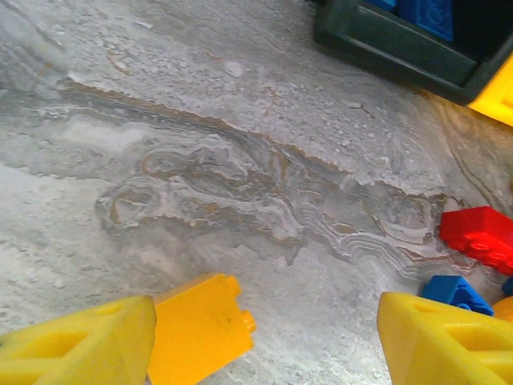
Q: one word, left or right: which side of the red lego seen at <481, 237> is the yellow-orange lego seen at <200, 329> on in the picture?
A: left
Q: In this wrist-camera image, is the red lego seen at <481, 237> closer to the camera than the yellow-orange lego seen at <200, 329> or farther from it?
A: farther
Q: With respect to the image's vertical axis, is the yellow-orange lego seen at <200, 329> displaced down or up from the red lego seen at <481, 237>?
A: down
